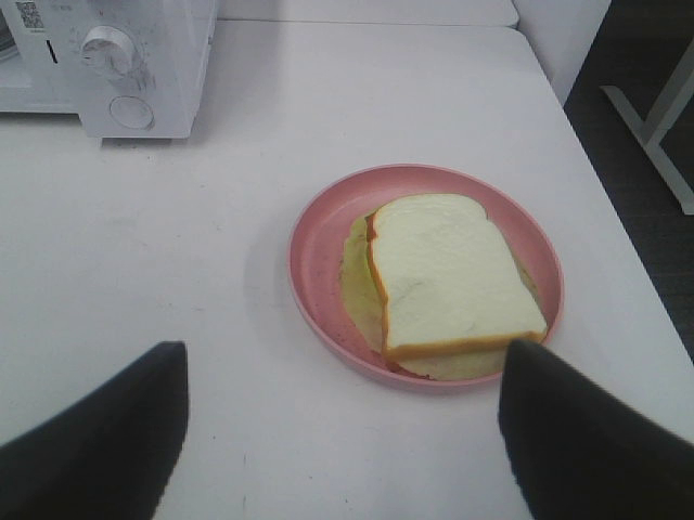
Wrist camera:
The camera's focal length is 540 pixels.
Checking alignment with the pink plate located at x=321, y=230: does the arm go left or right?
Left.

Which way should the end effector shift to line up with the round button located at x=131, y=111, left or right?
Left.

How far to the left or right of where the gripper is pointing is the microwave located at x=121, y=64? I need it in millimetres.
Left 168 millimetres.

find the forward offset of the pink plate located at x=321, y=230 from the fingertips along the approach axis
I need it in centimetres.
~32.3 centimetres.

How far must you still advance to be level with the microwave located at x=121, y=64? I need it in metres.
~0.348 metres.

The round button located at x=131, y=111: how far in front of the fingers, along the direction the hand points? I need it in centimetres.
~39.1 centimetres.

